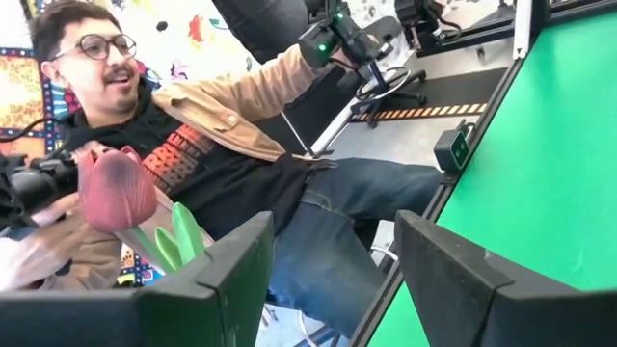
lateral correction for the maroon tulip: Left.
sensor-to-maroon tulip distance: 0.163 m.
